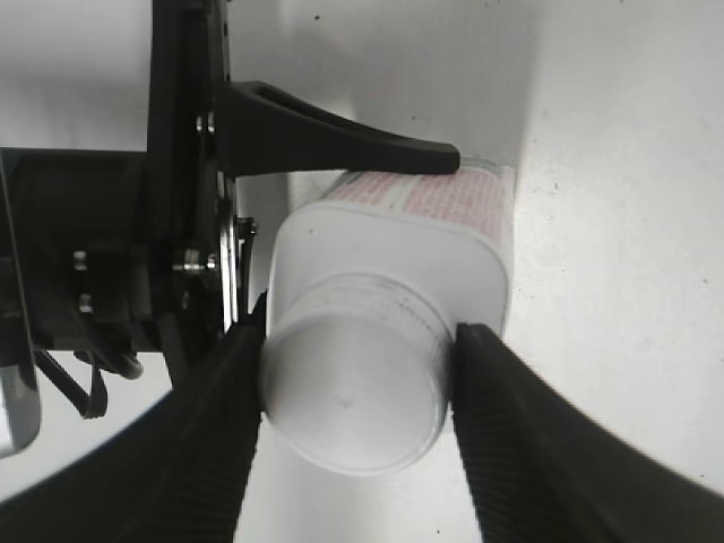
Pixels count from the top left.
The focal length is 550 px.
To face the bottle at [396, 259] head-on, the hand should translate 8 mm right and 24 mm up.
